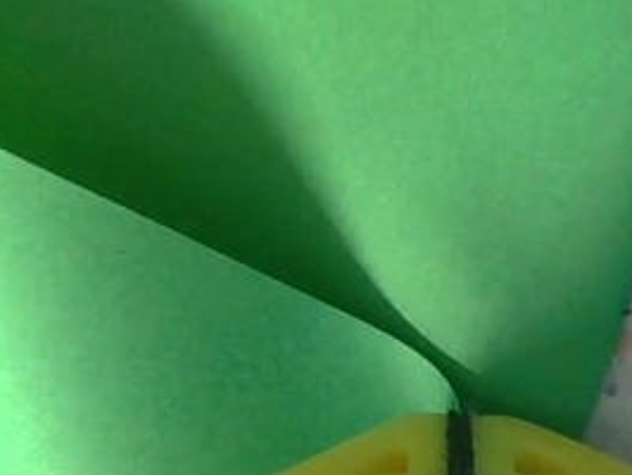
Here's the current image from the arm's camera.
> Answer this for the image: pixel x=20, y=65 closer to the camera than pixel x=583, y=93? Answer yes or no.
No.
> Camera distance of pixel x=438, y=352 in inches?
About 3.8 inches.
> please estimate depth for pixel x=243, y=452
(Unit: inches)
About 4.3 inches.
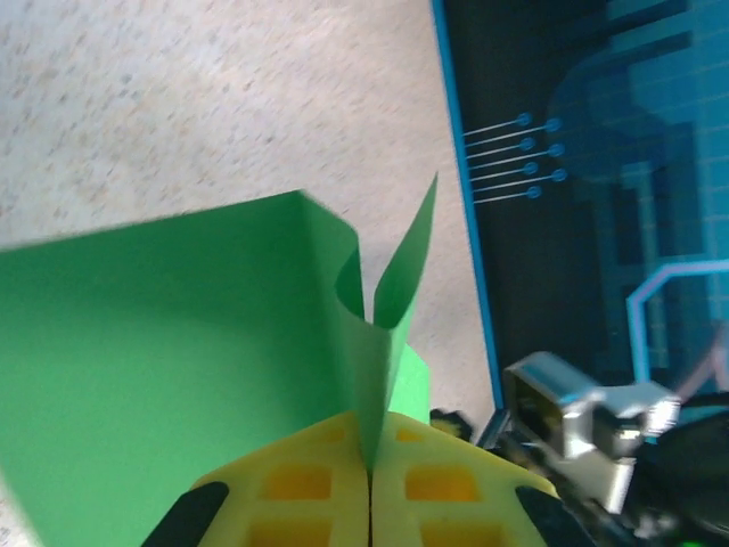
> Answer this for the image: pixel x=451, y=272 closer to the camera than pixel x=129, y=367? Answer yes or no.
No.
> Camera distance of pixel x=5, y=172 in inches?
About 7.5 inches.
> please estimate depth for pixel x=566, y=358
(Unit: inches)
About 28.0 inches.
